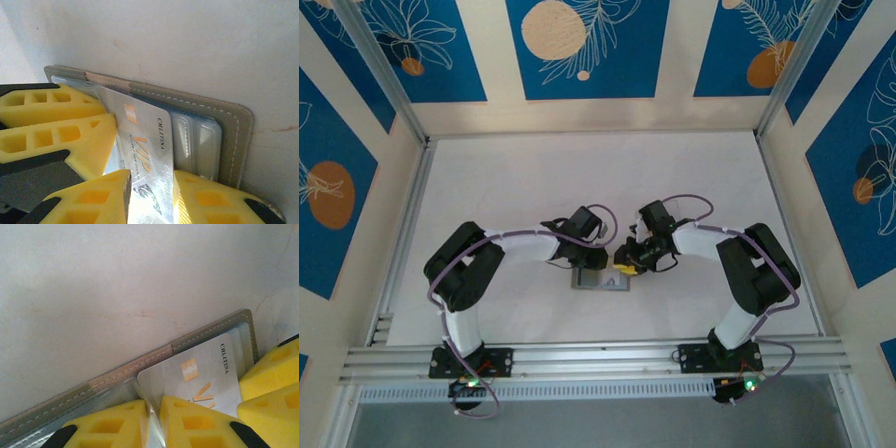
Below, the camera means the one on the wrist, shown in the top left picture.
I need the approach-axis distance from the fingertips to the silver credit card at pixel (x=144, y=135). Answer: 1.7 centimeters.
